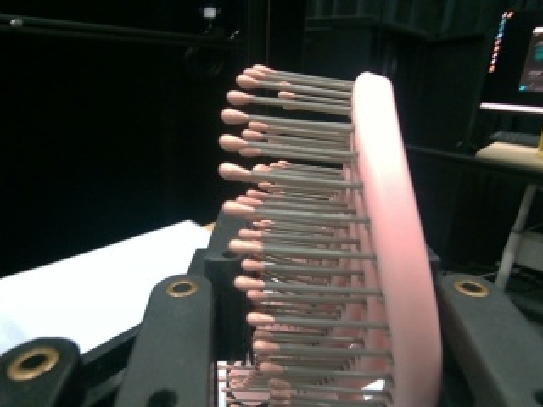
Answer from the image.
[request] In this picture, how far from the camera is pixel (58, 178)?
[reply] 3.9 ft
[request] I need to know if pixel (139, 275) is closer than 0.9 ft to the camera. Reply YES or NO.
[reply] NO
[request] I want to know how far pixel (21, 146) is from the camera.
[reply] 3.5 ft
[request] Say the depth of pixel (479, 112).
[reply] 4.7 ft
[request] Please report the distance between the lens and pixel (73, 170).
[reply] 4.0 ft
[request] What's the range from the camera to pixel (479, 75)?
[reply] 4.6 ft
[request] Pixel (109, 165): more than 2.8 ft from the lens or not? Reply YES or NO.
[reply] YES
